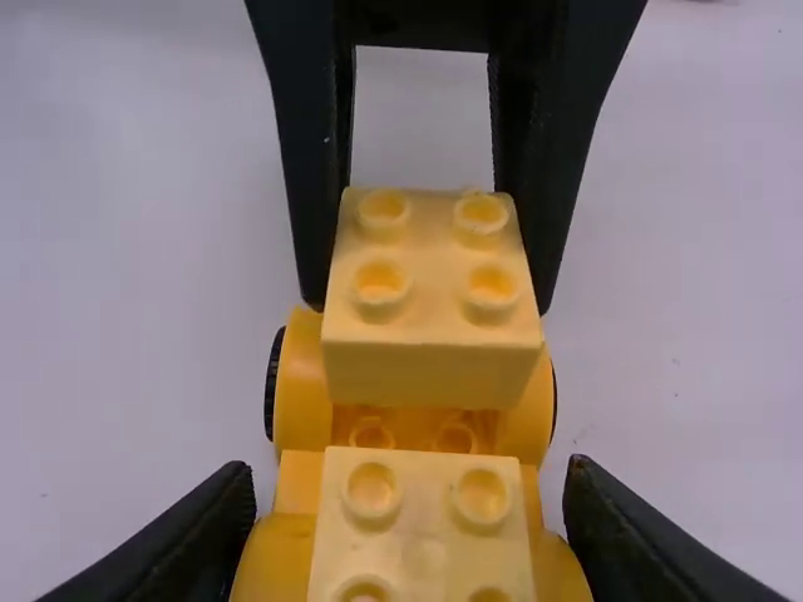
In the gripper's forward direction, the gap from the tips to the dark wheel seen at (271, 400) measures thirteen millimetres.
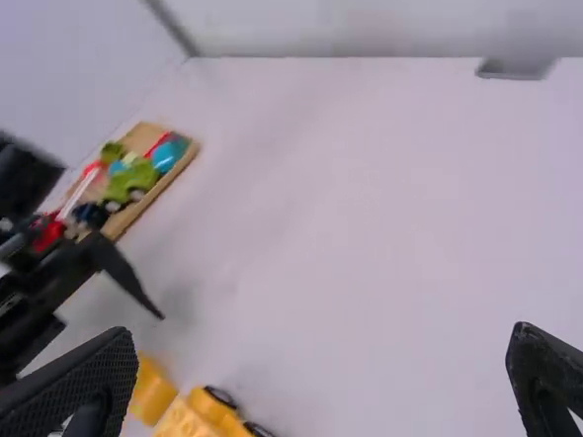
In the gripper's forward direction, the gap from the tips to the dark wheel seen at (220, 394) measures one hundred sixteen millimetres.
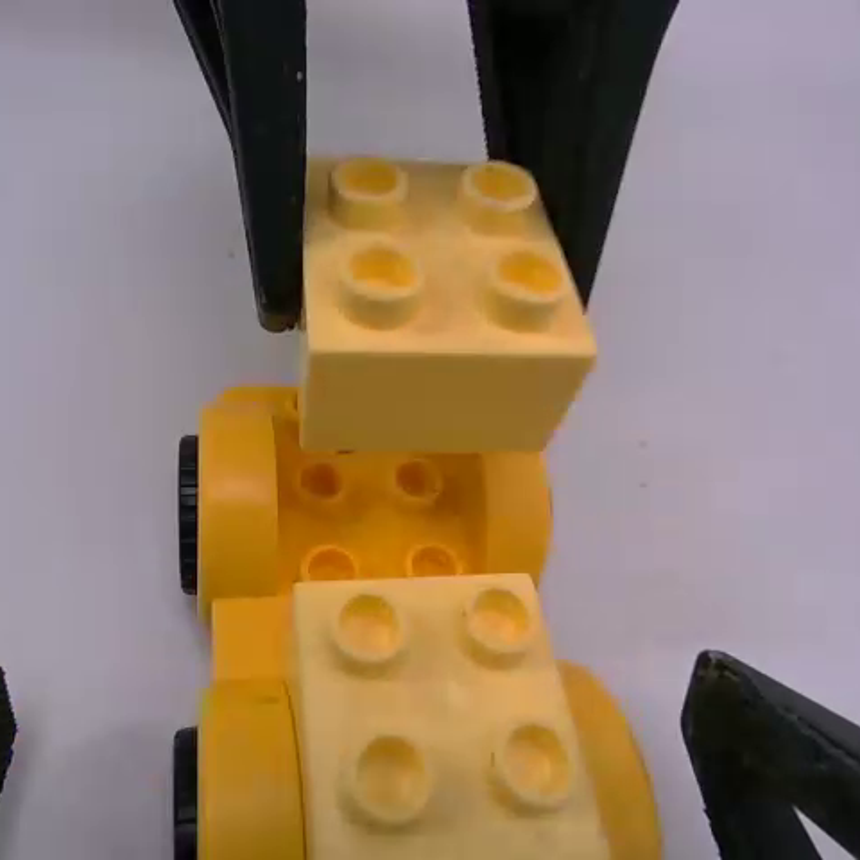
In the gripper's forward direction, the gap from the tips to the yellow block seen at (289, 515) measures twenty-five millimetres.
